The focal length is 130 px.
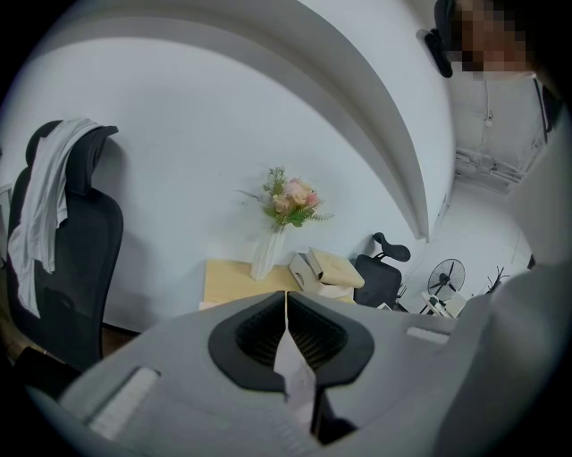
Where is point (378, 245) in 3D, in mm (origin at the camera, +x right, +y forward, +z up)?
(762, 999, -150)

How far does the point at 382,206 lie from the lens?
0.784 m

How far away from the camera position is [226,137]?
1.034 ft

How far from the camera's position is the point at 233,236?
0.451 meters

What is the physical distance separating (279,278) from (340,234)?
1.295 feet

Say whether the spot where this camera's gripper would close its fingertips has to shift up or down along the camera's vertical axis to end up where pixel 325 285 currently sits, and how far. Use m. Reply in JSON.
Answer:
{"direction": "down", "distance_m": 0.151}

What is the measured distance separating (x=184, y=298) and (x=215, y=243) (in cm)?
32.1

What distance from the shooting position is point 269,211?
1.133 ft

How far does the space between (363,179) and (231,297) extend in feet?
2.419

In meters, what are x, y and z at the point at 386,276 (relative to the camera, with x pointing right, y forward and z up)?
(0.771, 0.877, -0.383)

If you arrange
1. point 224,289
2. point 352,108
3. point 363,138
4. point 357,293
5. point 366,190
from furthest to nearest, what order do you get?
point 357,293 > point 366,190 > point 363,138 > point 352,108 > point 224,289

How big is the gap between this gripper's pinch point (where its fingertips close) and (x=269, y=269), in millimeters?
351

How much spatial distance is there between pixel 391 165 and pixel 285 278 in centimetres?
87.1

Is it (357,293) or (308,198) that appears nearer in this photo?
(308,198)

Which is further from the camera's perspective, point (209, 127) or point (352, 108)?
point (352, 108)

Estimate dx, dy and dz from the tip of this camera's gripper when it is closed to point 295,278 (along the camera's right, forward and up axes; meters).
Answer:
(0.027, 0.449, -0.167)

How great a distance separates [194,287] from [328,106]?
866mm

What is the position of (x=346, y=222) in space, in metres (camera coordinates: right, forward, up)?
(0.310, 0.674, 0.024)

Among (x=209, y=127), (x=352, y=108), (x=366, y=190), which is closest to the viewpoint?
(x=209, y=127)

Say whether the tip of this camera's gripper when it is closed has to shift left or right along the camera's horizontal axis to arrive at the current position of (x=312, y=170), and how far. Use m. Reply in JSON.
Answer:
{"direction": "right", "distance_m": 0.084}

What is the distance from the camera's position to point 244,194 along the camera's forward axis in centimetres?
40.7

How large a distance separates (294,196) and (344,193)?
0.362 m

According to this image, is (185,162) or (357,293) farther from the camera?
(357,293)

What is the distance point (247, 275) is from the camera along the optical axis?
0.458 metres

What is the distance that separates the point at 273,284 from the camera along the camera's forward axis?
18.57 inches

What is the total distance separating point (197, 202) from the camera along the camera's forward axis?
355mm

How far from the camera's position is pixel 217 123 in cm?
28.8
